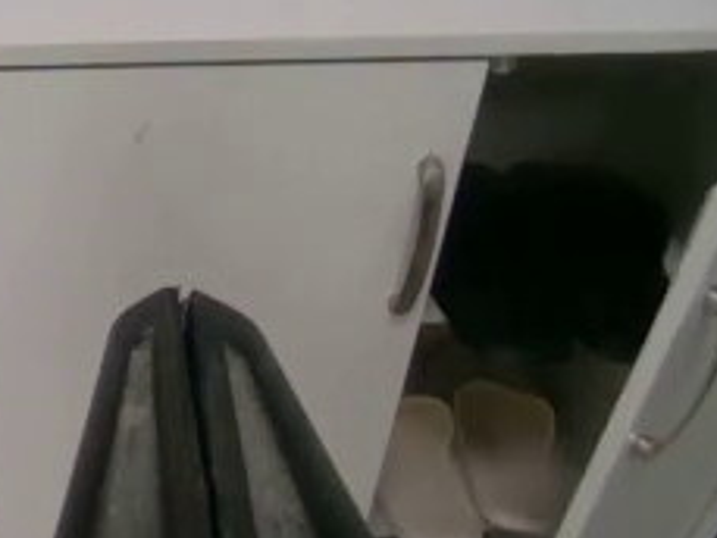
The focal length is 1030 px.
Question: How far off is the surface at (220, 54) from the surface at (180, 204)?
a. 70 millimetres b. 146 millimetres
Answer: a.

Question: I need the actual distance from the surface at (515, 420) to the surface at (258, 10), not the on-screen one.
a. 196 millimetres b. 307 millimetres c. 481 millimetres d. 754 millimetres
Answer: c.

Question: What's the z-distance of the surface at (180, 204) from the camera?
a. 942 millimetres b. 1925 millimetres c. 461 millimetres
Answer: c.

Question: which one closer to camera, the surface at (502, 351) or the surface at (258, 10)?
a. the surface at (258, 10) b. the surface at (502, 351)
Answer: a.

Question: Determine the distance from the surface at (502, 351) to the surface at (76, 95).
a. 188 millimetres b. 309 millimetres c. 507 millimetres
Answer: b.

